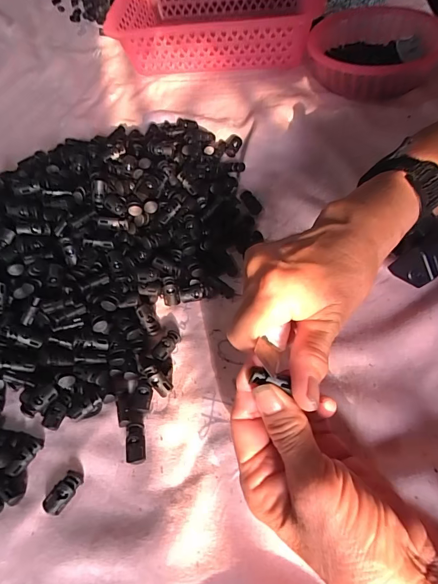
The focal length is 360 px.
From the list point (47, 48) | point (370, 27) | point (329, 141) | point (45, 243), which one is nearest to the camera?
point (45, 243)

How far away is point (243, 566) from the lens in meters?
0.215

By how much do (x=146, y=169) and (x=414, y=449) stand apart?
13.21 inches

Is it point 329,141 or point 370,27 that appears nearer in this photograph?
point 329,141

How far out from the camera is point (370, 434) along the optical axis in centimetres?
24.9

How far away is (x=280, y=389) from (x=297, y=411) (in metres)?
0.015

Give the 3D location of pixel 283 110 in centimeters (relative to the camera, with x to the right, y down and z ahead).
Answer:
(8.3, -23.3, 46.3)

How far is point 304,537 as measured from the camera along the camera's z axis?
0.170 m

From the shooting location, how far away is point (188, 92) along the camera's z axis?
53.0 cm

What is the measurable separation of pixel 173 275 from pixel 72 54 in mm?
543

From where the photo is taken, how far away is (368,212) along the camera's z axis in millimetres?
251

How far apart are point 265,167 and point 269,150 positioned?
28 millimetres

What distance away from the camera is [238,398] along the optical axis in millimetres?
217

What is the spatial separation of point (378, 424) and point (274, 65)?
50.0cm

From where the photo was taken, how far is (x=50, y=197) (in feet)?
1.093

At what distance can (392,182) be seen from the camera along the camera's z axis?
26.7 cm

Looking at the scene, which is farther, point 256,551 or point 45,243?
point 45,243

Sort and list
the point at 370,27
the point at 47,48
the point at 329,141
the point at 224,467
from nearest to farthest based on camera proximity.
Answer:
the point at 224,467 < the point at 329,141 < the point at 370,27 < the point at 47,48

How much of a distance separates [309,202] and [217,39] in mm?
291

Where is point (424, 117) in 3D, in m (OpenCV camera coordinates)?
(0.248, -0.210, 0.432)

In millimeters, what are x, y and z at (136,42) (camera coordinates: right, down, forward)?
(-116, -351, 510)

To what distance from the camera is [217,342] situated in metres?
0.301

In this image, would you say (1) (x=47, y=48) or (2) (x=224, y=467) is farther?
(1) (x=47, y=48)
